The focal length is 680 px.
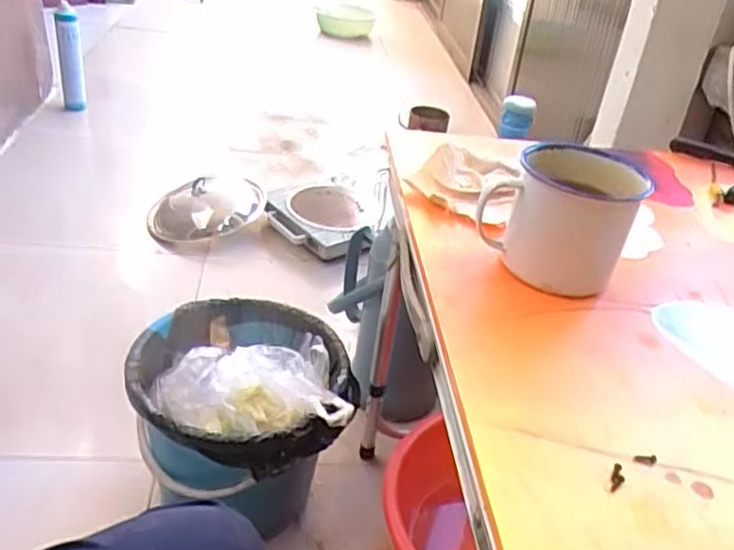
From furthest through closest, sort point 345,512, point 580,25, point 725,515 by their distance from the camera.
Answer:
point 580,25 → point 345,512 → point 725,515

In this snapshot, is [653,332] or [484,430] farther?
[653,332]

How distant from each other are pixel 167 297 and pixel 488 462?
1.25 metres

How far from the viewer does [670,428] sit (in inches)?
17.26

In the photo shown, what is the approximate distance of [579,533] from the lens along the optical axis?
1.196ft

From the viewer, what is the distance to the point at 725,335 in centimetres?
54.0

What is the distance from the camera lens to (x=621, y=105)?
105.9cm

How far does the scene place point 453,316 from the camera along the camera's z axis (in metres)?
0.53

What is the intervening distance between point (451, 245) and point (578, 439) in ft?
0.77

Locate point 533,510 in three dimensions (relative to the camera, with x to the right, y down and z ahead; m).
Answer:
(0.092, 0.130, 0.373)

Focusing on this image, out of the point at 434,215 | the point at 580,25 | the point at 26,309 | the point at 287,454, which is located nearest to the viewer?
the point at 434,215

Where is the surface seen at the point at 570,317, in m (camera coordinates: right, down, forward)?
(0.164, 0.035, 0.543)

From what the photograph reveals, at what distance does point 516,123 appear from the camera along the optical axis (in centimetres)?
108.4

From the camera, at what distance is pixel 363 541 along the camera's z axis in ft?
3.11

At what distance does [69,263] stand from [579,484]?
4.594ft

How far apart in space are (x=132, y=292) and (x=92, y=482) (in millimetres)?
588

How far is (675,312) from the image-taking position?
55.7cm

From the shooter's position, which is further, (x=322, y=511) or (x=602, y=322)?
(x=322, y=511)

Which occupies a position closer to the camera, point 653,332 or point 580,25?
point 653,332

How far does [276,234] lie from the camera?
151.1cm

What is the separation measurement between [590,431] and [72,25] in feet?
7.50

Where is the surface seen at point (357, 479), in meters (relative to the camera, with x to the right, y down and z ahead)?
(-0.015, 0.315, 1.041)

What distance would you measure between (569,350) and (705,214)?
11.93 inches
